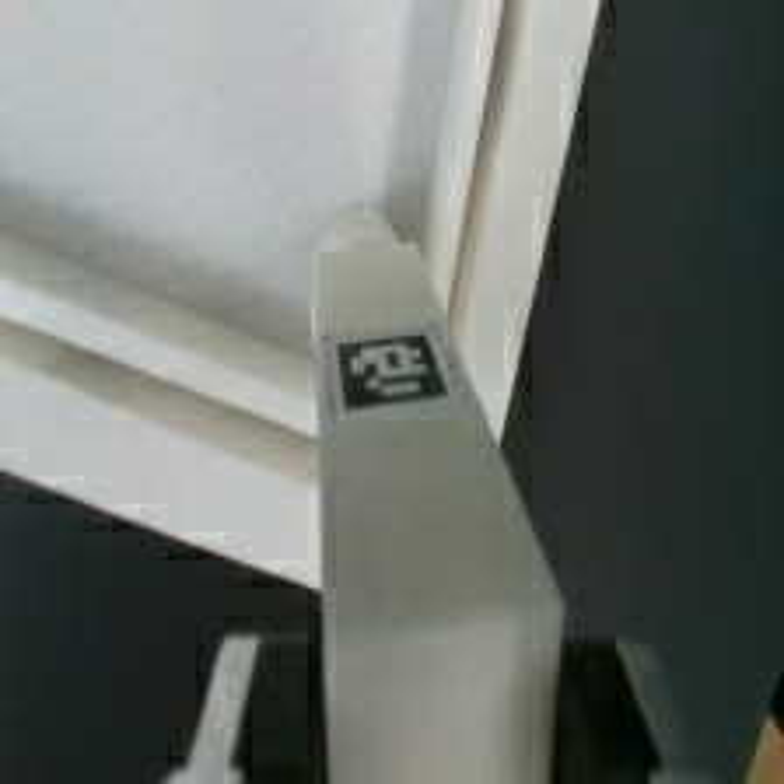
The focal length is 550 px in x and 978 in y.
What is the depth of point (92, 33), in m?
0.171
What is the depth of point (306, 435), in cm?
18.3
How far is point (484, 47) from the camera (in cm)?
17.3
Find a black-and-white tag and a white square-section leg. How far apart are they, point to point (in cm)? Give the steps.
Black-and-white tag: pixel (386, 372), depth: about 11.2 cm
White square-section leg: pixel (428, 561), depth: about 7.6 cm
Difference across the image: about 1.6 cm
Depth difference = 11.2 - 7.6 = 3.6 cm
Total distance = sqrt(difference across the image^2 + depth difference^2) = sqrt(1.6^2 + 3.6^2) = 3.9 cm
